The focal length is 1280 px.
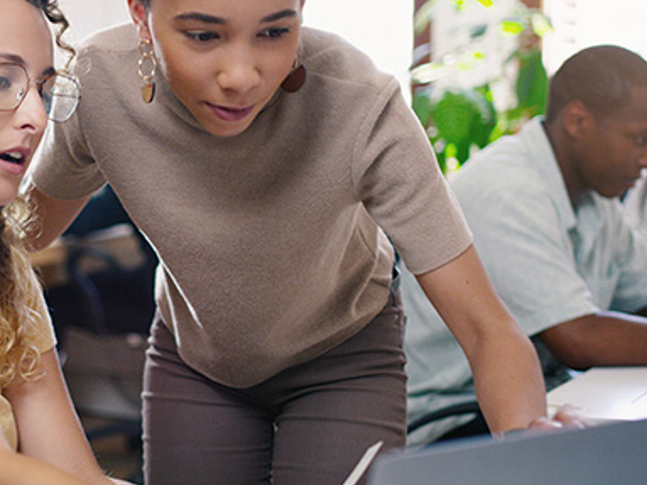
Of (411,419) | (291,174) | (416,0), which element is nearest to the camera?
(291,174)

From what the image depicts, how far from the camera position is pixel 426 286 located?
144 centimetres

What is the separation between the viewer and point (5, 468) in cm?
91

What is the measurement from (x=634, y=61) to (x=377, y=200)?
1125 mm

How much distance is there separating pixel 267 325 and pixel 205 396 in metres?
0.18

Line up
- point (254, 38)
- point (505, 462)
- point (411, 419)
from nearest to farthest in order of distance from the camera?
1. point (505, 462)
2. point (254, 38)
3. point (411, 419)

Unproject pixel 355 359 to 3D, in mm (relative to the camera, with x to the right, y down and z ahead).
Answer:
(42, 159, 1776)

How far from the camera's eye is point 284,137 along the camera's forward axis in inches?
61.3

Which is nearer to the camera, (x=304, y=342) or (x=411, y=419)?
(x=304, y=342)

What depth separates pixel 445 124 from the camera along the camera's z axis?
4.23 meters

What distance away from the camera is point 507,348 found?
1394mm

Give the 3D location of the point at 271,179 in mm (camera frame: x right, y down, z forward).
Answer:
(-65, -77, 1583)

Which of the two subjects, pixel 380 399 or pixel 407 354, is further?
pixel 407 354

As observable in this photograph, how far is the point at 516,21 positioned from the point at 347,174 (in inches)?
126

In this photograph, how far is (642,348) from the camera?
215 centimetres

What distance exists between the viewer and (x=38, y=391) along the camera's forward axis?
1.33 metres

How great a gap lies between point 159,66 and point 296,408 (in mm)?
536

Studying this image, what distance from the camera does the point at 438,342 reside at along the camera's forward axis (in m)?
2.26

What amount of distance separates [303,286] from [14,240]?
0.43m

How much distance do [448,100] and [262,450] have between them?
2.61 m

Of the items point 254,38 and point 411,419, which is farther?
point 411,419

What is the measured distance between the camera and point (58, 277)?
4104 mm

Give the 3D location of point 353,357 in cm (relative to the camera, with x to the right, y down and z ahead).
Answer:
(4, 16, 178)
